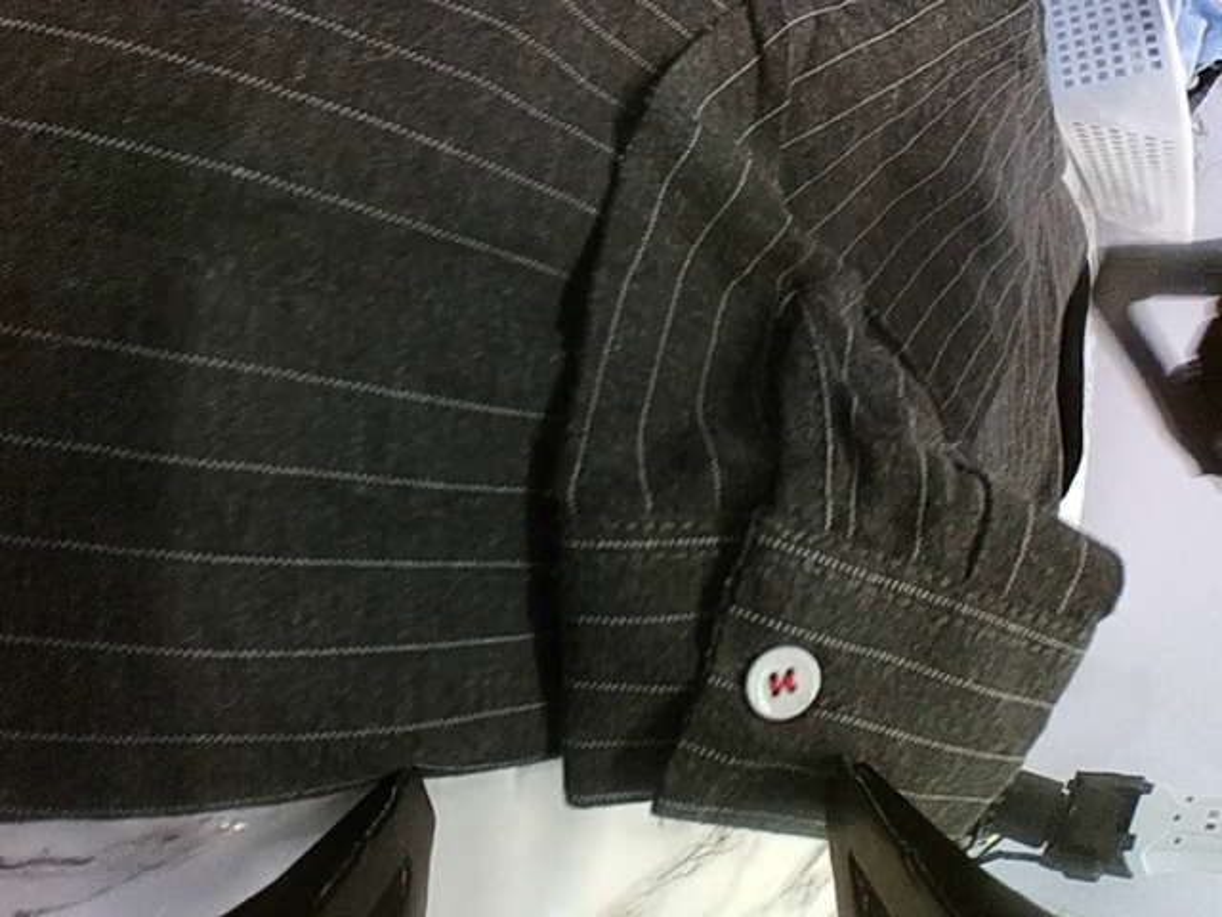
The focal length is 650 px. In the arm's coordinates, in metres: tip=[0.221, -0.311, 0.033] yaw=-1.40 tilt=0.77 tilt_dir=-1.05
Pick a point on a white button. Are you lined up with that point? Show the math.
White button: at (779, 684)
Going straight down, the gripper lands at: (584, 776)
Error right in the image: about 0.024 m
Error up in the image: about 0.017 m
Image right, in the arm's axes = (cos(yaw), sin(yaw)) = (cos(-1.40), sin(-1.40)) = (0.170, -0.985)
Image up, in the arm's axes = (-sin(yaw), cos(yaw)) = (0.985, 0.170)
Move = error right * image right + error up * image up = 0.024 * (0.170, -0.985) + 0.017 * (0.985, 0.170) = (0.021, -0.021) m
Goal = tip + move = (0.221, -0.311) + (0.021, -0.021) = (0.242, -0.332) m
Length of the move = sqrt(0.021^2 + (-0.021)^2) = 0.030 m
Lined up (within 0.02 m)? 0.030 >= 0.02, so no
